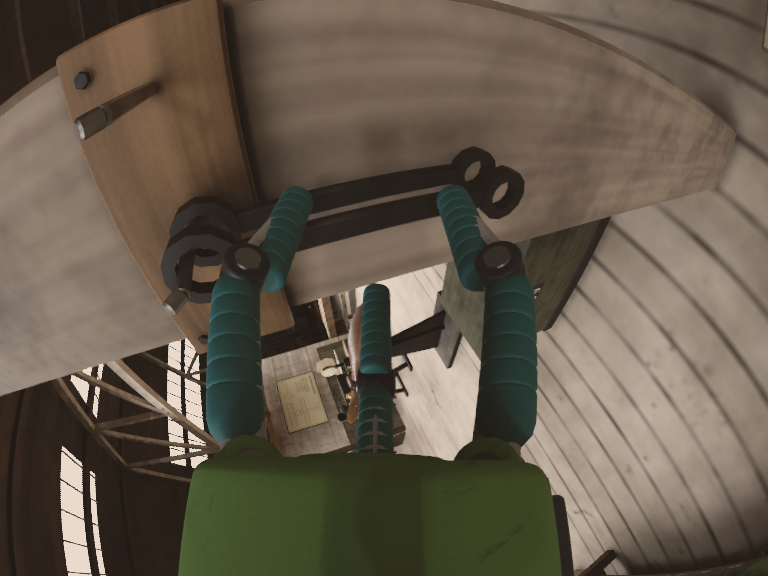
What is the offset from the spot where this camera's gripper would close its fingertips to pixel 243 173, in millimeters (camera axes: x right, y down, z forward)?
(-73, -46, 23)

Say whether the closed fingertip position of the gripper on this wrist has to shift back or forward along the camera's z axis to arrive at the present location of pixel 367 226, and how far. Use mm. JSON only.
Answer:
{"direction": "forward", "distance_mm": 19}

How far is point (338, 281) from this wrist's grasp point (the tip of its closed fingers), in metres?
0.135

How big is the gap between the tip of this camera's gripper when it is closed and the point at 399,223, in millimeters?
32

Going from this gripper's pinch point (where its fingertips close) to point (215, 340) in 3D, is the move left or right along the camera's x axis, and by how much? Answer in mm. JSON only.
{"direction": "left", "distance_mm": 36}

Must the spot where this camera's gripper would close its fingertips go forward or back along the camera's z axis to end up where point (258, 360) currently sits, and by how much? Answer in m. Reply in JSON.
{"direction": "back", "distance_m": 0.060}

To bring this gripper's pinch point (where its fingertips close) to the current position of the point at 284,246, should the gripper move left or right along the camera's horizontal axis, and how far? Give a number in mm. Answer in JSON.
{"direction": "left", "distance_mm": 27}

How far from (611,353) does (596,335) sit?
5.10 inches

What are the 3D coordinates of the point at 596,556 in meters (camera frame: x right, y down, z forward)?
(1.651, 2.086, 1.380)

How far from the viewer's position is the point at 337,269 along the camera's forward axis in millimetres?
250

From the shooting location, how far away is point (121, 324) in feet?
0.628

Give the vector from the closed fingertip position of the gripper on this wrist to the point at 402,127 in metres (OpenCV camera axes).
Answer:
(0.016, -0.088, 0.057)

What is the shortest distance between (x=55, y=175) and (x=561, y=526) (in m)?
0.286

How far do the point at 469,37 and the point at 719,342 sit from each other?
1.400 meters

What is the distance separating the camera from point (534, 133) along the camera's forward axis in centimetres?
22.6

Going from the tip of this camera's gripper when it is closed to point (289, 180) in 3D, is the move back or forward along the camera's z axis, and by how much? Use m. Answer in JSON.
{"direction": "forward", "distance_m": 0.053}

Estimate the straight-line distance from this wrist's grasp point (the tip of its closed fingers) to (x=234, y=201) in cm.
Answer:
9.3

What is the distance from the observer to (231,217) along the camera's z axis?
144 mm

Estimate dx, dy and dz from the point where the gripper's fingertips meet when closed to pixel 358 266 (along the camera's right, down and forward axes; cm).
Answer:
(-1.7, -0.1, 12.8)

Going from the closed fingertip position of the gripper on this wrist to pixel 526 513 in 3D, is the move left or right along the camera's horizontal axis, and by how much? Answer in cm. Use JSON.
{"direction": "right", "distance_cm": 2.5}
